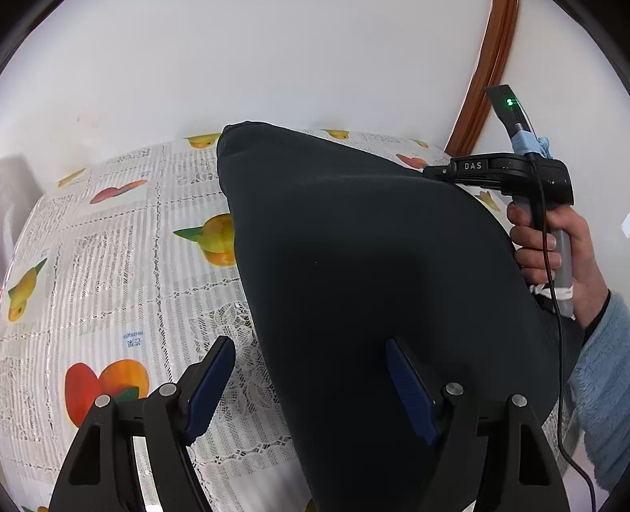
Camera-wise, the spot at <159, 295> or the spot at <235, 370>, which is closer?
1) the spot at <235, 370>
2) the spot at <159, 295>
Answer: 1
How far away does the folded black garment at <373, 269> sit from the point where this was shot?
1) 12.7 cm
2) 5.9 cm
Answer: 1
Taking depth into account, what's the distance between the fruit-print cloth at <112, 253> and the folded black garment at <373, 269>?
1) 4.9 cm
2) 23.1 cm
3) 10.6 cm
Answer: 2
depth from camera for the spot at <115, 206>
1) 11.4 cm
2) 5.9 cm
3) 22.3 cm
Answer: 3
